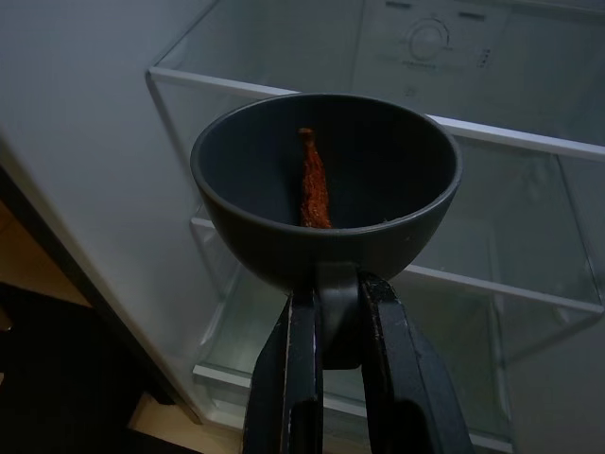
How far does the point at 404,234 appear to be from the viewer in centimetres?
10.8

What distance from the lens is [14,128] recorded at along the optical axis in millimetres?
221

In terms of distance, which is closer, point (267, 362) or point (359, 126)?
point (267, 362)

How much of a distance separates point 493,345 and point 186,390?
48.8 cm

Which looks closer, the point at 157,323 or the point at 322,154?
the point at 322,154

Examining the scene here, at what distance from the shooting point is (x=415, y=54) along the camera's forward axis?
0.545 meters

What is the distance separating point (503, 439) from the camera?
0.517 meters

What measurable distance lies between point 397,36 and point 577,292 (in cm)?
39.4

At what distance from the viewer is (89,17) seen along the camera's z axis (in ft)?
0.803

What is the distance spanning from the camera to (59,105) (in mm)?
241

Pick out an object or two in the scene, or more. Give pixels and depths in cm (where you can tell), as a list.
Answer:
- bowl (325, 185): 17.1 cm
- glass shelf (509, 143)

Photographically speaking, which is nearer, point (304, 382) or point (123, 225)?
point (304, 382)

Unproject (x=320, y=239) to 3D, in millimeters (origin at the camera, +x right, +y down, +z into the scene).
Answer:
(5, 4, 100)

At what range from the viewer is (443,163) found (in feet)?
0.438

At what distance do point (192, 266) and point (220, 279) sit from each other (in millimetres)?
130

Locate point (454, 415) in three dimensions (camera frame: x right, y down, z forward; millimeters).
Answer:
(26, 33, 65)

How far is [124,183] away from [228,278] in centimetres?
35.0

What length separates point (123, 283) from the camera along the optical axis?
14.81 inches
